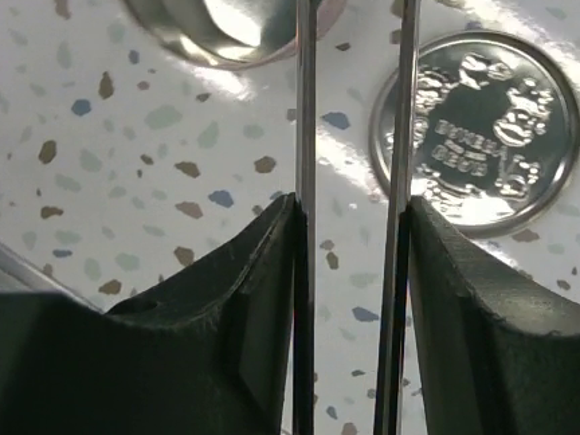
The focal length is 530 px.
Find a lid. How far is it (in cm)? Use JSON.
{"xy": [497, 112], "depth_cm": 34.6}
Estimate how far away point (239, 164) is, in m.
0.375
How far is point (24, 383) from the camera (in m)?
0.032
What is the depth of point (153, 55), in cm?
36.6
